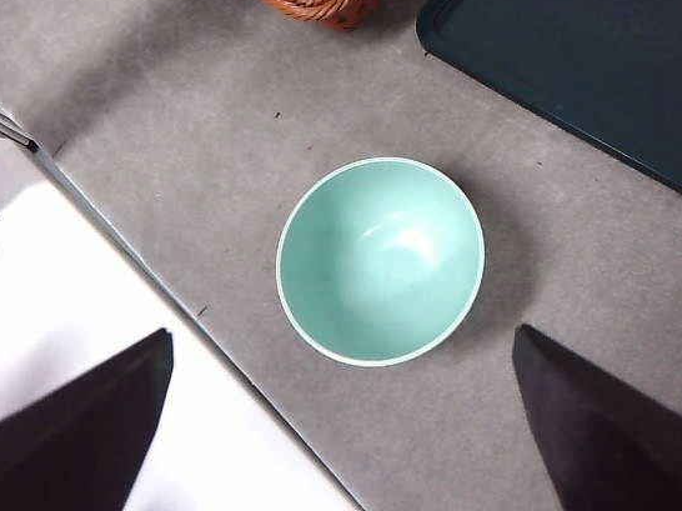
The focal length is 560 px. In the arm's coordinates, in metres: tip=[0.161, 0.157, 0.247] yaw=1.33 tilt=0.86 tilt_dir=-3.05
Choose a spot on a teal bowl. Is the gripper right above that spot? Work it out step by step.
Teal bowl: at (381, 260)
Spot straight below the gripper: (486, 422)
Error right in the image ≈ -0.055 m
Error up in the image ≈ 0.099 m
Image right, in the arm's axes = (cos(yaw), sin(yaw)) = (cos(1.33), sin(1.33)) = (0.238, 0.971)
Image up, in the arm's axes = (-sin(yaw), cos(yaw)) = (-0.971, 0.238)
Move = error right × image right + error up × image up = -0.055 × (0.238, 0.971) + 0.099 × (-0.971, 0.238) = (-0.109, -0.030) m
Goal = tip + move = (0.161, 0.157) + (-0.109, -0.030) = (0.052, 0.127) m
Distance to move = √((-0.109)² + (-0.030)²) = 0.113 m
Lined up (within 0.02 m)? 0.113 ≥ 0.02, so no
